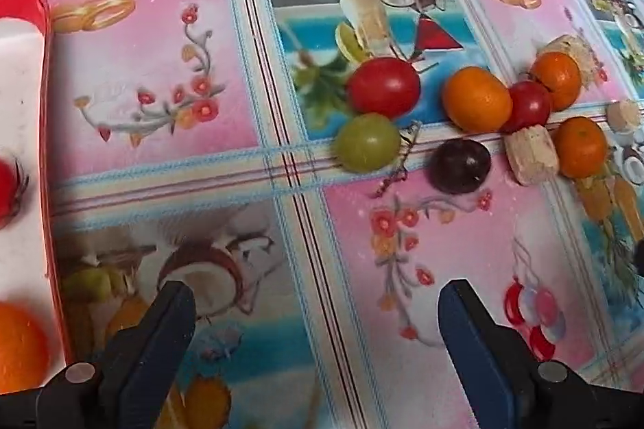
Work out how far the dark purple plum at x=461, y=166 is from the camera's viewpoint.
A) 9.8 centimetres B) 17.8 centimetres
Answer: B
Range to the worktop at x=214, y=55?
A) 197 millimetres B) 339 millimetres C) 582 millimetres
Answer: A
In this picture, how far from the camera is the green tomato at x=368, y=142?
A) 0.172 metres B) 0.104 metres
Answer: A
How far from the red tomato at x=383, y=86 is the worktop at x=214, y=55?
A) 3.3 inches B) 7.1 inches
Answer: A
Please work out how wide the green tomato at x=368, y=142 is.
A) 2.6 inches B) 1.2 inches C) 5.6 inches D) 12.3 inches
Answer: B
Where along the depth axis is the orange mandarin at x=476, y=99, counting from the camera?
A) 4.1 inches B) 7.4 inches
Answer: B
